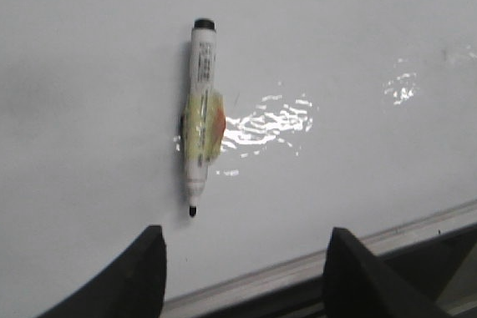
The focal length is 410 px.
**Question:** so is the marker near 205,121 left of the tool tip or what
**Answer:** yes

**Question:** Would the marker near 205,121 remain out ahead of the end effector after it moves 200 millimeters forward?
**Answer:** no

